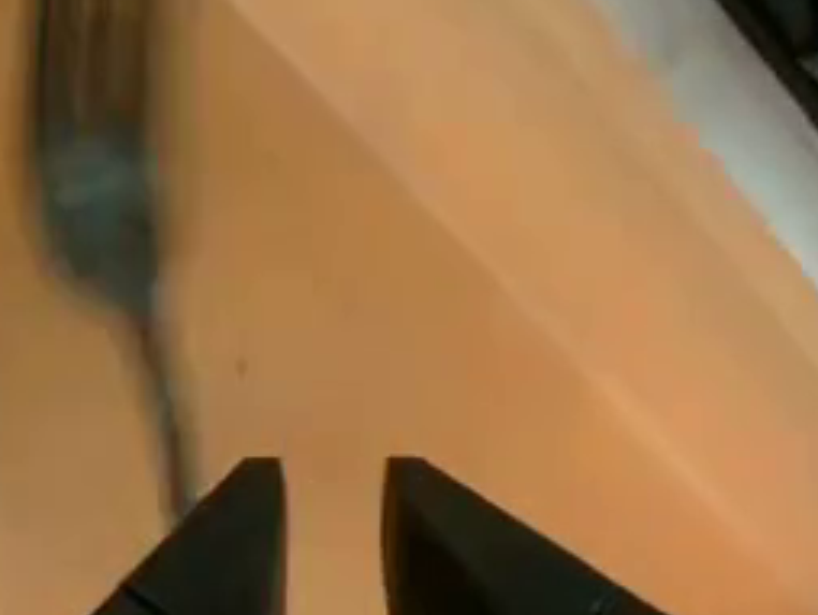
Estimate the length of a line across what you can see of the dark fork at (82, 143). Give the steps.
Actual size ≈ 1.9 cm
Opposite edges: (30, 145), (152, 141)
Size in pixels = √((152 − 30)² + (145 − 141)²) = 122 px
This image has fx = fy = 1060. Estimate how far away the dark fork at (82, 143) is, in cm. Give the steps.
Distance = focal length × actual size / size in pixels = 1060 × 1.9 / 122 = 16.5 cm
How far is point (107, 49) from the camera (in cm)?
16.6
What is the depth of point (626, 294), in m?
0.205
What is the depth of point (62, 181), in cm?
16.7
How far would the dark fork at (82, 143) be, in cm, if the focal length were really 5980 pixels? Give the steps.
Distance = focal length × actual size / size in pixels = 5980 × 1.9 / 122 = 93.1 cm
